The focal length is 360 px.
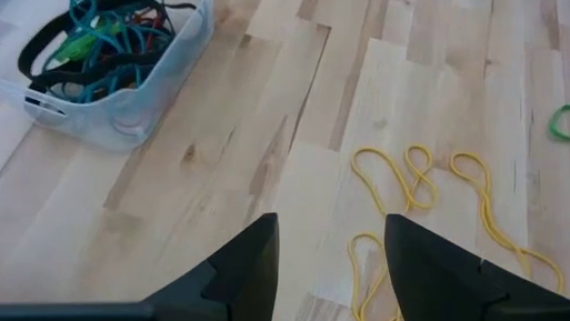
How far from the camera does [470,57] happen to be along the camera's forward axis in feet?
1.292

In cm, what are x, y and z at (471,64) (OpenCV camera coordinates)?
(20.6, -10.6, 38.8)

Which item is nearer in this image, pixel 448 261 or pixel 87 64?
pixel 448 261

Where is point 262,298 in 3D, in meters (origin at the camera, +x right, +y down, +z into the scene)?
(-0.005, 0.031, 0.081)

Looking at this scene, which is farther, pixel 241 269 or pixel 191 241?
pixel 191 241

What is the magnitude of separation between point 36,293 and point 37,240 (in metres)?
0.041

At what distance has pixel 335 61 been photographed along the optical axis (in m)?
0.381

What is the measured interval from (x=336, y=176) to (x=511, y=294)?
0.855 feet

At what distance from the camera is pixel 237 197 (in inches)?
12.05

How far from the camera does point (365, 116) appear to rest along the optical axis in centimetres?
35.0

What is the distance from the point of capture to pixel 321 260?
284mm

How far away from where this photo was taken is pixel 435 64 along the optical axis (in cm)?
38.6

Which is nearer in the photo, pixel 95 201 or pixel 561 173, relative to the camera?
pixel 95 201

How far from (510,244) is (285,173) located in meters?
0.203

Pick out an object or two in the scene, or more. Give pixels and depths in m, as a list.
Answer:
- bin [109,63]: 0.315 m

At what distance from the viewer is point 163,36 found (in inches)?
13.42

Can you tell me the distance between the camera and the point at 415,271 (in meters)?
0.083

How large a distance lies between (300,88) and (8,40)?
29.7 centimetres
